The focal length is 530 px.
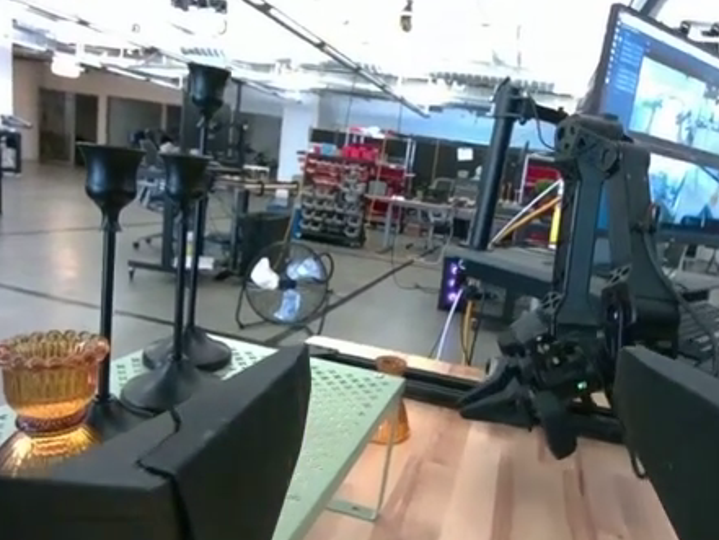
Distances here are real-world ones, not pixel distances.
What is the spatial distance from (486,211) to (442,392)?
652 millimetres

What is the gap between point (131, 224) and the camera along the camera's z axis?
17.515 ft

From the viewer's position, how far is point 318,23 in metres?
5.243

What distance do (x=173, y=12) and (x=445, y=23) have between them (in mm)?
2653

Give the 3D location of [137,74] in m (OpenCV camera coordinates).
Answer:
(-2.219, -1.979, 5.614)

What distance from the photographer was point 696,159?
99.2cm

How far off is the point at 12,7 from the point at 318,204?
3.343 meters

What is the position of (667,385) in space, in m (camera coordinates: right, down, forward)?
(0.052, 0.019, 0.083)

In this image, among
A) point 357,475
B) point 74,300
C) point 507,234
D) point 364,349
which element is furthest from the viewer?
point 74,300

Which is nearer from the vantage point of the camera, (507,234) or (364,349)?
(364,349)

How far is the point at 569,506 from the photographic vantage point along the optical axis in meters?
0.512

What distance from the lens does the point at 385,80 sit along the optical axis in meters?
5.450

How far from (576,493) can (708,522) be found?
1.756 feet

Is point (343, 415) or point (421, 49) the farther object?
point (421, 49)

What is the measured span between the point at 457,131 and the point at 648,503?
5357 mm

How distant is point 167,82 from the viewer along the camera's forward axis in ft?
18.432

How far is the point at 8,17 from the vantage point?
5.311 metres

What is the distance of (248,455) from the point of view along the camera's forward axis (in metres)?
0.079

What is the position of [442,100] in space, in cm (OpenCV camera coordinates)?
(87.3, -175.7, 542.7)

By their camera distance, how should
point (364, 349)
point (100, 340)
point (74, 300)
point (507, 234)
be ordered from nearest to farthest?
point (100, 340) < point (364, 349) < point (507, 234) < point (74, 300)

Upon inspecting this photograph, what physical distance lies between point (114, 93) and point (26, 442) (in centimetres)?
620.5

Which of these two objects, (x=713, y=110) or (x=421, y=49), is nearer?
(x=713, y=110)

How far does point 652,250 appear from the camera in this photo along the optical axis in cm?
55.0
